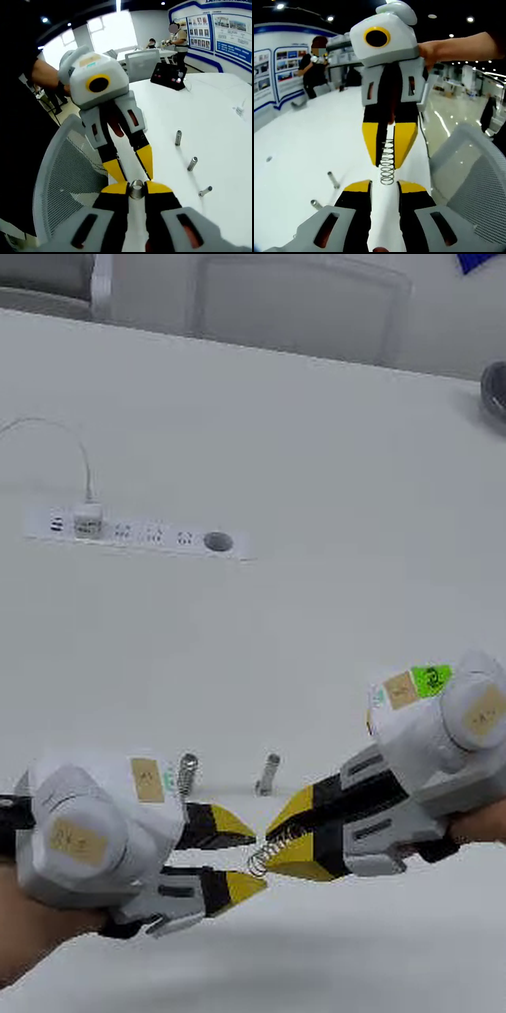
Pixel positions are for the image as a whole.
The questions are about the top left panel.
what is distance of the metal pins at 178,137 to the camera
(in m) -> Approximately 0.278m.
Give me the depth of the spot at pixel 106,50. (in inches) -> The spot at pixel 106,50 sits about 136.8in away.
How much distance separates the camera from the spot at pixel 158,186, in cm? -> The spot at pixel 158,186 sits about 8.5cm away.
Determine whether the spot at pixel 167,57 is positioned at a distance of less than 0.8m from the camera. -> No
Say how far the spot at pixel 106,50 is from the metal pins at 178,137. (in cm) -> 444.7cm or so.
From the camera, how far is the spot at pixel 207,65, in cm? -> Somewhere near 198.6cm.
